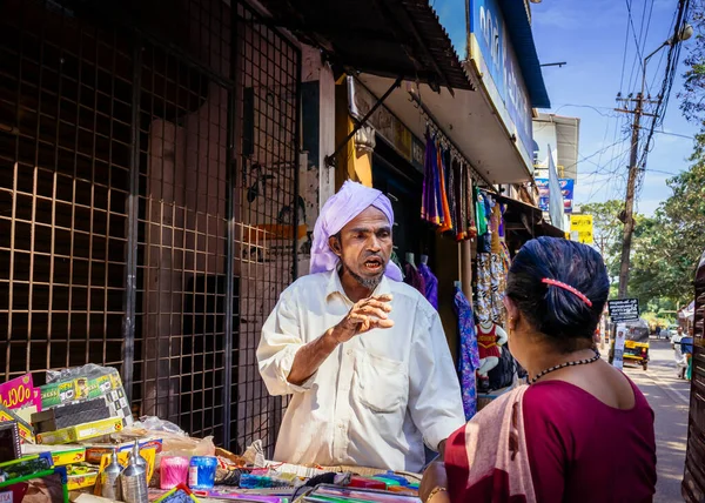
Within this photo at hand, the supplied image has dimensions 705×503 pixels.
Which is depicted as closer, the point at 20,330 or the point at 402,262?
the point at 20,330

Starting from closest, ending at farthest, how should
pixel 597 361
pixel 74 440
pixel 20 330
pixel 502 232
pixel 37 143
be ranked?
pixel 597 361
pixel 74 440
pixel 37 143
pixel 20 330
pixel 502 232

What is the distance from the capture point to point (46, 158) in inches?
158

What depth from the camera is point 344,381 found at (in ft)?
7.36

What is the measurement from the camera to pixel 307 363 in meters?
2.06

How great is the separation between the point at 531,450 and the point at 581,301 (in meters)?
0.38

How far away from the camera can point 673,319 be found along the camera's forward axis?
238 ft

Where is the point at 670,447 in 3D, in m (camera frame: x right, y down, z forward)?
(4.78, 2.94, 8.41)

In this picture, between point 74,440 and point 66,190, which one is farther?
point 66,190

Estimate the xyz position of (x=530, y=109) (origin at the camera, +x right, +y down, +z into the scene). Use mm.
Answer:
(3353, -2667, 10531)

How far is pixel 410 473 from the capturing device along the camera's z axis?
6.95 feet

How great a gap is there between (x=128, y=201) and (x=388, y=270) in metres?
1.34

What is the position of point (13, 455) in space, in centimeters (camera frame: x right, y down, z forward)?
(-95, 57, 156)

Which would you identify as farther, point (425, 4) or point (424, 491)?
point (425, 4)

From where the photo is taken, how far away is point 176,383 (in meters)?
4.23

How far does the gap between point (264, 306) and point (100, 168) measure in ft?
5.43

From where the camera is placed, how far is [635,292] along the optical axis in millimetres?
37938

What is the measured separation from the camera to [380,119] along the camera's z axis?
572 centimetres

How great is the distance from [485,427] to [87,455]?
1339 millimetres

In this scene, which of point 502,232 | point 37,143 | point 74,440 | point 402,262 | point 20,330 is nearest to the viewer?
point 74,440

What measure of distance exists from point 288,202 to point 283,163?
11.9 inches

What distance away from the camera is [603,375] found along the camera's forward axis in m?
1.38

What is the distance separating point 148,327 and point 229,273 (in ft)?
3.44
